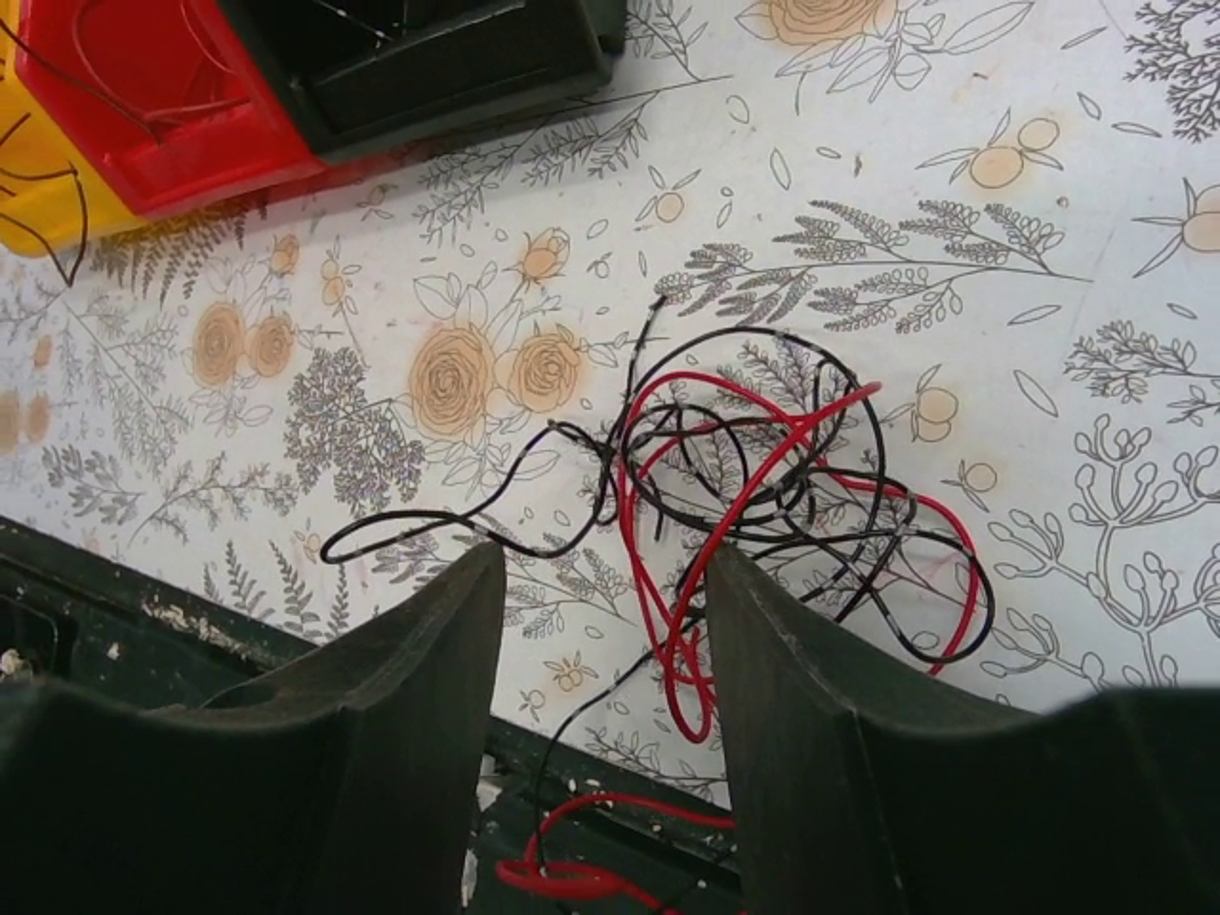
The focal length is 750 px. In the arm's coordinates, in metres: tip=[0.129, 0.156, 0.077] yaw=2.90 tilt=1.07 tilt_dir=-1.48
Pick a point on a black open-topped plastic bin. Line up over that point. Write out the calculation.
Black open-topped plastic bin: pixel (370, 75)
Where the gripper would land: (734, 557)
Gap right in the image ≈ -0.103 m
Gap up in the image ≈ 0.153 m
Image right, in the arm's axes = (cos(yaw), sin(yaw)) = (cos(2.90), sin(2.90)) = (-0.971, 0.239)
Image up, in the arm's axes = (-sin(yaw), cos(yaw)) = (-0.239, -0.971)
Move = gap right × image right + gap up × image up = -0.103 × (-0.971, 0.239) + 0.153 × (-0.239, -0.971) = (0.063, -0.173) m
New position = tip + move = (0.129, 0.156) + (0.063, -0.173) = (0.192, -0.017) m
Length of the move = √(0.063² + (-0.173)²) = 0.184 m
Lined up already (within 0.02 m)? 0.184 ≥ 0.02, so no
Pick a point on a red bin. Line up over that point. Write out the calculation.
Red bin: pixel (180, 122)
Where the gripper would land: (734, 557)
Gap right in the image ≈ -0.212 m
Gap up in the image ≈ 0.169 m
Image right, in the arm's axes = (cos(yaw), sin(yaw)) = (cos(2.90), sin(2.90)) = (-0.971, 0.239)
Image up, in the arm's axes = (-sin(yaw), cos(yaw)) = (-0.239, -0.971)
Move = gap right × image right + gap up × image up = -0.212 × (-0.971, 0.239) + 0.169 × (-0.239, -0.971) = (0.165, -0.215) m
New position = tip + move = (0.129, 0.156) + (0.165, -0.215) = (0.294, -0.059) m
Length of the move = √(0.165² + (-0.215)²) = 0.271 m
Lined up already (within 0.02 m)? 0.271 ≥ 0.02, so no
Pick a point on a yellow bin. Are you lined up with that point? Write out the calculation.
Yellow bin: pixel (44, 218)
Where the gripper would land: (734, 557)
Gap right in the image ≈ -0.331 m
Gap up in the image ≈ 0.159 m
Image right, in the arm's axes = (cos(yaw), sin(yaw)) = (cos(2.90), sin(2.90)) = (-0.971, 0.239)
Image up, in the arm's axes = (-sin(yaw), cos(yaw)) = (-0.239, -0.971)
Move = gap right × image right + gap up × image up = -0.331 × (-0.971, 0.239) + 0.159 × (-0.239, -0.971) = (0.283, -0.233) m
New position = tip + move = (0.129, 0.156) + (0.283, -0.233) = (0.412, -0.077) m
Length of the move = √(0.283² + (-0.233)²) = 0.367 m
Lined up (within 0.02 m)? 0.367 ≥ 0.02, so no
